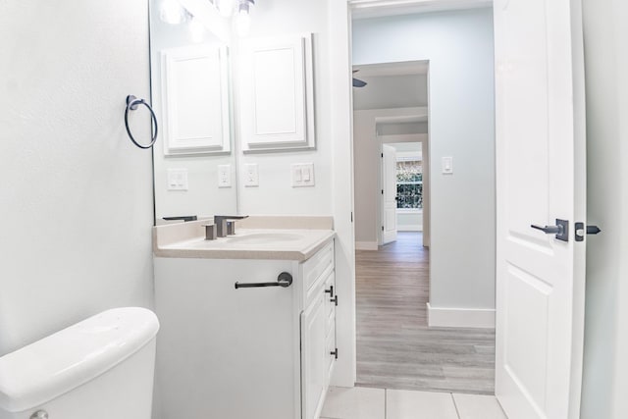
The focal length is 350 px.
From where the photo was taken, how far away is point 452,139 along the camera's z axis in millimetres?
2670

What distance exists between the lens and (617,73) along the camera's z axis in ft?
3.47

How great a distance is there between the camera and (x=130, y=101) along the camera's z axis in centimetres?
121

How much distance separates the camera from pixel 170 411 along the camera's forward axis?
52.3 inches

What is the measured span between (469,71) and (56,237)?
2.71m

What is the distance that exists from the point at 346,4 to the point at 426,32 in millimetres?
1074

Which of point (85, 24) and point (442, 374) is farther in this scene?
point (442, 374)

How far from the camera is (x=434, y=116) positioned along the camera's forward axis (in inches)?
105

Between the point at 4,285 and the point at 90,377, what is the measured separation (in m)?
0.31

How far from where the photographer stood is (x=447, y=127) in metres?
2.66

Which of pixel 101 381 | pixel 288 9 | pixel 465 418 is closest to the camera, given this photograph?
pixel 101 381

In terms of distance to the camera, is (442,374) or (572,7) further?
(442,374)

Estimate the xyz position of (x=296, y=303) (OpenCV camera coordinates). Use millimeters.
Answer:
(-59, 323, 1213)

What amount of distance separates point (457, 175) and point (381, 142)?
13.0 ft

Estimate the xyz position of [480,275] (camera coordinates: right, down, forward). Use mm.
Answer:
(1261, 498, 2684)

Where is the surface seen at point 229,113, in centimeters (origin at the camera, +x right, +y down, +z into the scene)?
(-48, -55, 202)

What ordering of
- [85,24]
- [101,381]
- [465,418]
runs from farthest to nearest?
[465,418], [85,24], [101,381]

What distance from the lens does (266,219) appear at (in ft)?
6.54

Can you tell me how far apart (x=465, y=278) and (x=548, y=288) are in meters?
1.46

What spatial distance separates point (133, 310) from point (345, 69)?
4.95ft

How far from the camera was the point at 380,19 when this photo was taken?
2.71 m

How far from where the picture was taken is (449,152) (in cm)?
268

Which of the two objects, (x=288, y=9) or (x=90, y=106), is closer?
(x=90, y=106)
